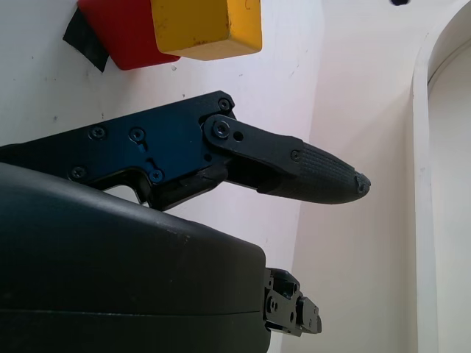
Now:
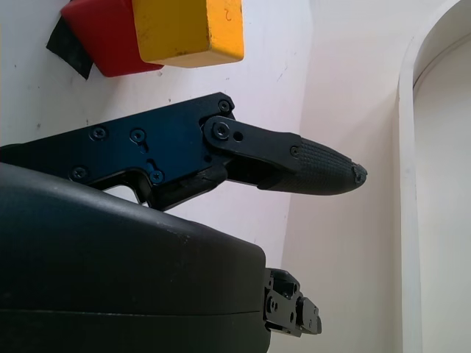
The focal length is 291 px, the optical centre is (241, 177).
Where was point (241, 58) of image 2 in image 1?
[259, 49]
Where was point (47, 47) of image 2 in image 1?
[64, 39]
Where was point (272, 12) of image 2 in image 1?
[284, 10]
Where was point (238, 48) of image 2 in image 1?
[256, 38]
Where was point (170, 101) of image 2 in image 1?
[184, 96]
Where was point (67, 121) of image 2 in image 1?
[82, 114]
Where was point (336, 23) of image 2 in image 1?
[347, 21]
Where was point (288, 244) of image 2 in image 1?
[299, 244]
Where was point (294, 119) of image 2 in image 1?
[306, 118]
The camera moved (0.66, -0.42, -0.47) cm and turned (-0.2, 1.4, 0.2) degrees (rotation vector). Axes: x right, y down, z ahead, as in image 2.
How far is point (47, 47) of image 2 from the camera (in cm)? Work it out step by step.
In image 1: (64, 39)
Lens distortion: small
With the camera's turn undone = (64, 39) rotated by (0.2, -1.4, -0.2) degrees = (53, 36)
Parallax in y = 36 - 47 = -11 px
Pixels from centre = 36 - 177 = -141 px
Depth = (focal length · move down - pixels from centre · move ahead) / parallax = (291 · (-0.42) - (-141) · (-0.47)) / (-11) = (-122.22 - 66.27) / (-11) = -188.49 / (-11) = 17.1 cm
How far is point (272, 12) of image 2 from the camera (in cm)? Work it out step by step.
In image 1: (284, 10)
Lens distortion: small
With the camera's turn undone = (284, 10) rotated by (0.2, -1.4, -0.2) degrees = (276, 9)
Parallax in x = 276 - 272 = 4 px, too small to triangulate
Depth ≈ 50.1 cm
